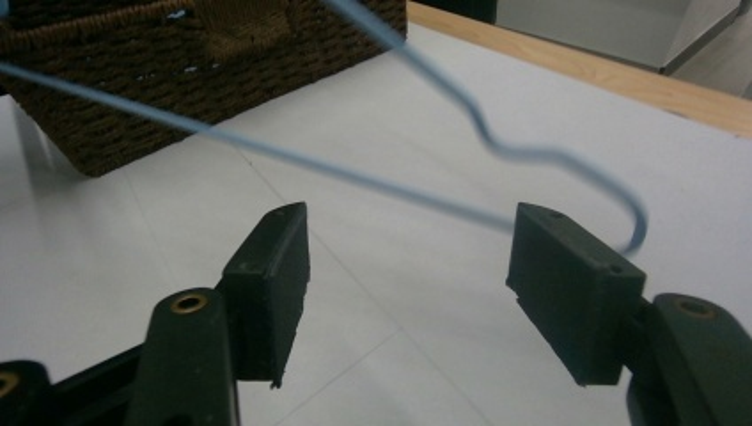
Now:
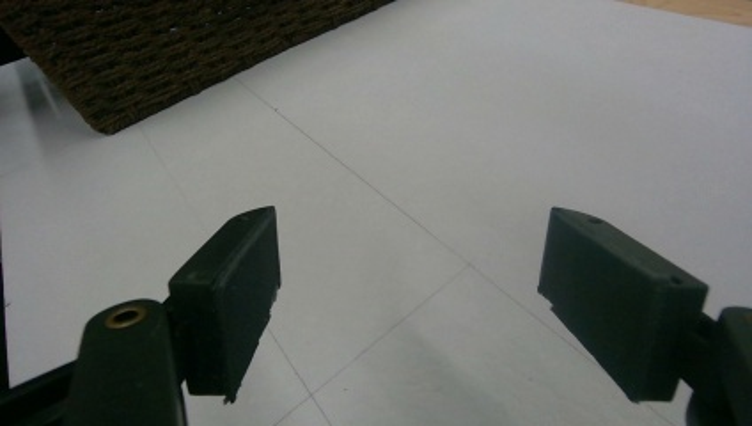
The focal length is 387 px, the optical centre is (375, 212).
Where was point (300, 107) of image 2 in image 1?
[272, 161]
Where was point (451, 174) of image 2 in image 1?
[397, 238]
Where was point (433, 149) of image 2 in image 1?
[385, 212]
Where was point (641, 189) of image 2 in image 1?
hidden
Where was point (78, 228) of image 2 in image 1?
[58, 269]
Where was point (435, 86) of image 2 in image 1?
[395, 148]
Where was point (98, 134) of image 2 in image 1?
[84, 176]
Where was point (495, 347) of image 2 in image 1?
[411, 404]
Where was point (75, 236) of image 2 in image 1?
[54, 278]
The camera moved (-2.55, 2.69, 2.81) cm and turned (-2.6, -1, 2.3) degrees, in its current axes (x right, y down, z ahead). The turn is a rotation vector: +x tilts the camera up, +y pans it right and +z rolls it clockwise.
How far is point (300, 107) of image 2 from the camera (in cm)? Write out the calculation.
Same point in image 1: (272, 161)
Lens distortion: small
Corrected for the turn = (272, 161) rotated by (2.6, 1, -2.3) degrees = (276, 147)
Shift in y = 147 - 107 = 40 px
Pixels from centre = 147 - 212 = -65 px
Depth = (focal length * move down - pixels from centre * move ahead) / shift = (387 * 2.69 - (-65) * 2.81) / 40 = (1041.03 - (-182.65)) / 40 = 1223.68 / 40 = 30.6 cm
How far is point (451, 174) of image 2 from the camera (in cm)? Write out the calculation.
Same point in image 1: (397, 238)
Lens distortion: small
Corrected for the turn = (397, 238) rotated by (2.6, 1, -2.3) degrees = (404, 219)
Shift in x = 404 - 451 = -47 px
Pixels from centre = 404 - 375 = 29 px
Depth = (focal length * move right - pixels from centre * move ahead) / shift = (387 * (-2.55) - 29 * 2.81) / (-47) = (-986.85 - 81.49) / (-47) = -1068.34 / (-47) = 22.7 cm
